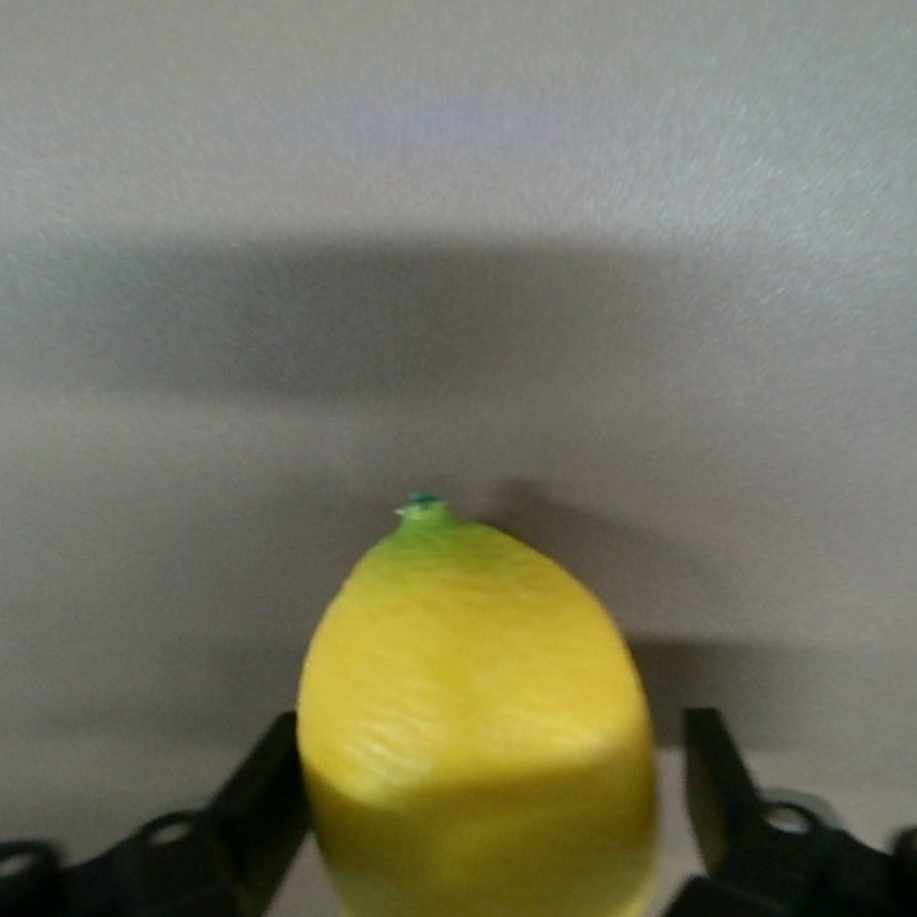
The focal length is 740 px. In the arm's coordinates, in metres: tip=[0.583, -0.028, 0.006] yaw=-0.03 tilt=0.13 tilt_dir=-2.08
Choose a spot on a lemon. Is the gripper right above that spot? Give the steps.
Lemon: at (476, 730)
Going straight down, the gripper lands at: (505, 716)
Gap right in the picture ~ 0.002 m
Gap up in the picture ~ 0.030 m
Picture right, in the arm's axes = (cos(yaw), sin(yaw)) = (cos(-0.03), sin(-0.03)) = (1.000, -0.030)
Picture up, in the arm's axes = (-sin(yaw), cos(yaw)) = (0.030, 1.000)
Move = gap right * picture right + gap up * picture up = 0.002 * (1.000, -0.030) + 0.030 * (0.030, 1.000) = (0.003, 0.030) m
New position = tip + move = (0.583, -0.028) + (0.003, 0.030) = (0.586, 0.002) m
Distance to move = sqrt(0.003**2 + 0.030**2) = 0.030 m
Lined up (within 0.02 m)? 0.030 >= 0.02, so no
